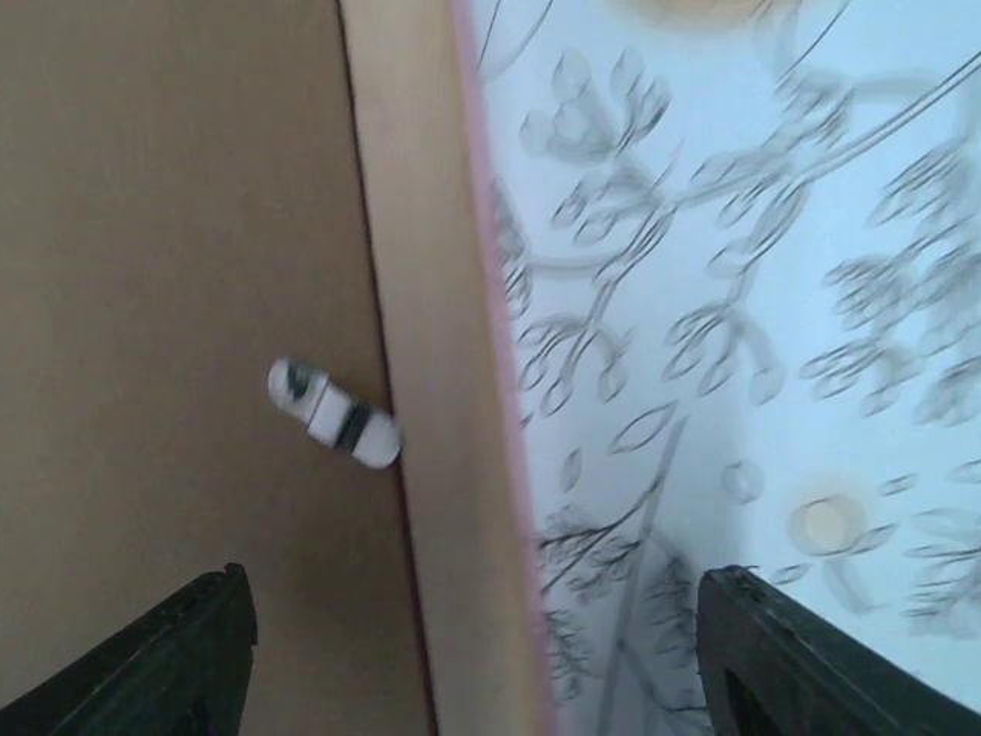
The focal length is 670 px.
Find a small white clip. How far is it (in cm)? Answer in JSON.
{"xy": [336, 416], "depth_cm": 10.3}
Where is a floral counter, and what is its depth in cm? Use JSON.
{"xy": [803, 230], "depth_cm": 9.8}
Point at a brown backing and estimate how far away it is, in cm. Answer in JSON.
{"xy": [68, 307], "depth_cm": 11.6}
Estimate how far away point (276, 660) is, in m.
0.114
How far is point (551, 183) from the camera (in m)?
0.105
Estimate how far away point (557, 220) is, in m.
0.106
